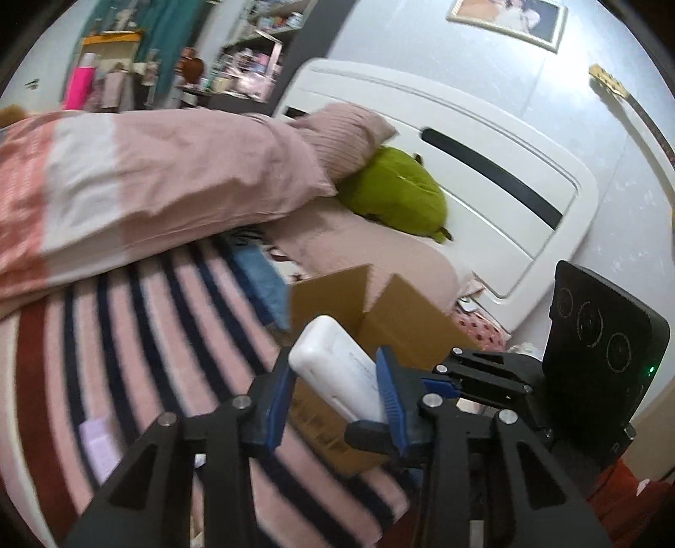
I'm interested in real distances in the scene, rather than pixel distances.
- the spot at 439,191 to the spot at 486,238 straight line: 0.195 m
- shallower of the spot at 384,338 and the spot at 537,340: the spot at 384,338
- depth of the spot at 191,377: 0.283 m
